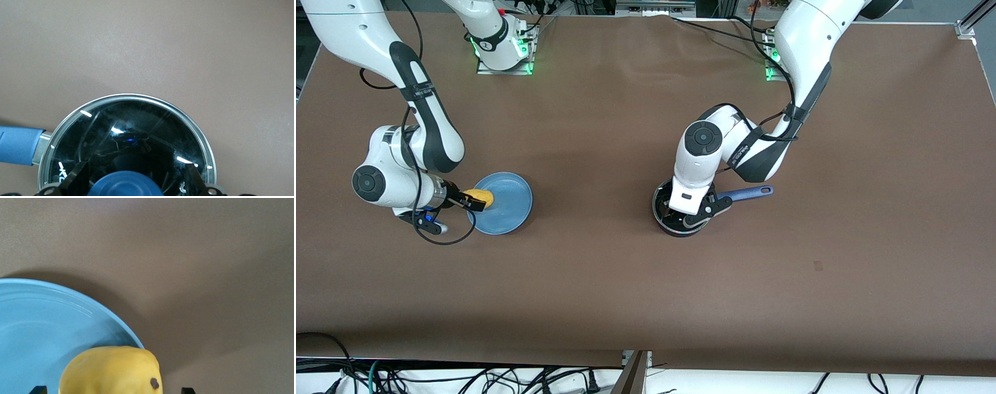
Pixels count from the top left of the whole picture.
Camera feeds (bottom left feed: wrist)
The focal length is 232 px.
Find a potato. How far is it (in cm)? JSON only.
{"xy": [111, 393], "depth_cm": 13.6}
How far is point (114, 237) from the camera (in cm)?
16.7
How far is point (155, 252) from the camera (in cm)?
17.1
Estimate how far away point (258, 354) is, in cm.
20.3
